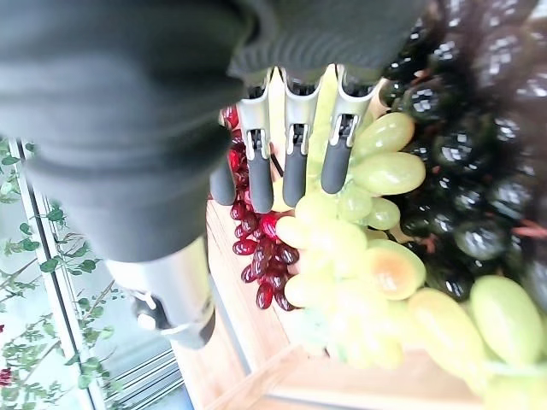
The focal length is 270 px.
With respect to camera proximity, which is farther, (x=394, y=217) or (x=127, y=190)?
(x=394, y=217)

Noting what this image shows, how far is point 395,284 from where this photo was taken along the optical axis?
13.1cm

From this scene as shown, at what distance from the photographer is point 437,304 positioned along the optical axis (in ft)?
0.405

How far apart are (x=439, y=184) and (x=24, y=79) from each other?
166mm

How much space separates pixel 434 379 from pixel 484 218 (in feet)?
0.363

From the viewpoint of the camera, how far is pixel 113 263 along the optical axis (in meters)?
0.064

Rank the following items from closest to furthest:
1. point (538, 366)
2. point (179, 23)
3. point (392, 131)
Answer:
point (179, 23)
point (538, 366)
point (392, 131)

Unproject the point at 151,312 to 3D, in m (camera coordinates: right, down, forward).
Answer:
(-0.029, 0.025, 0.073)

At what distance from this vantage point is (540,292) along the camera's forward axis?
0.354 ft

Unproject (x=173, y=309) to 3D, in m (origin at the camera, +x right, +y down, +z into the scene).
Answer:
(-0.024, 0.025, 0.074)

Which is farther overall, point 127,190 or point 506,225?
point 506,225

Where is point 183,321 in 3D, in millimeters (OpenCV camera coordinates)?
(-22, 30, 77)

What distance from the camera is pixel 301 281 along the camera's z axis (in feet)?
0.552

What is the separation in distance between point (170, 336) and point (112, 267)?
0.028m

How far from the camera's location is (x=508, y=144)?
0.399 feet

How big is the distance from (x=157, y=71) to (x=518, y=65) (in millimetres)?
150

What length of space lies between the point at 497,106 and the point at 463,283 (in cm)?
8.4

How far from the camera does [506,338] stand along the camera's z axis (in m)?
0.106

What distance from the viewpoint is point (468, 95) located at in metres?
0.132

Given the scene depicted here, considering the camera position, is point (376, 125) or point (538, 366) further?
point (376, 125)

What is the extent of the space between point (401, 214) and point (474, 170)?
0.133 feet

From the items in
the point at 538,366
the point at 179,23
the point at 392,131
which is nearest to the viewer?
the point at 179,23

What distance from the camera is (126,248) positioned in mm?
60
